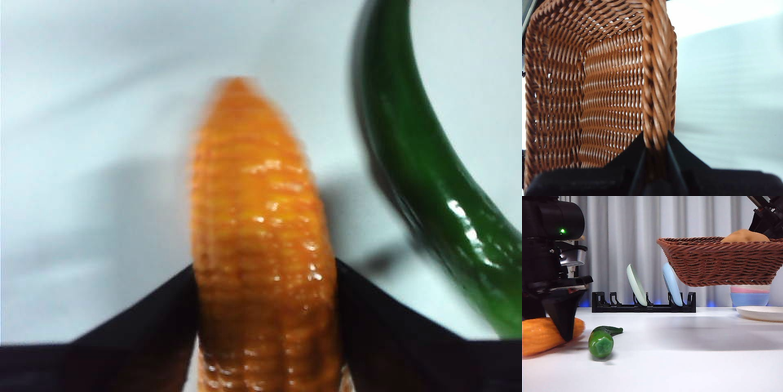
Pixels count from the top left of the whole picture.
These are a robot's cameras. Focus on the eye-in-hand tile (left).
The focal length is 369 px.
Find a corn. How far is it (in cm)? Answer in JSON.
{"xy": [261, 245], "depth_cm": 9.7}
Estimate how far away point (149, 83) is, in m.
0.137
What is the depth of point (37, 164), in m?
0.137
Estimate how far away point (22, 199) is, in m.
0.138
